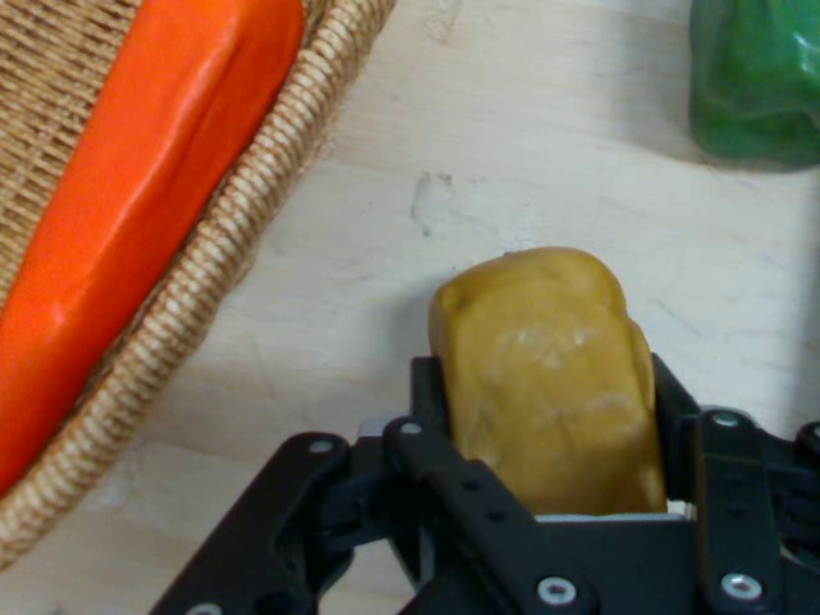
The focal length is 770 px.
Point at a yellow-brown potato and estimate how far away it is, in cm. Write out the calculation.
Location: (552, 379)
Opposite edges: (446, 395), (653, 374)
Span in pixels = √((653 − 446)² + (395 − 374)²) = 208 px
Actual span ≈ 4.6 cm
Distance = focal length × actual span ÷ span in pixels = 770 × 4.6 ÷ 208 = 17.0 cm
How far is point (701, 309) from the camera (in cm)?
22.6
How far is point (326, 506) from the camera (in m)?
0.13
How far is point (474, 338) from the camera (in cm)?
17.3
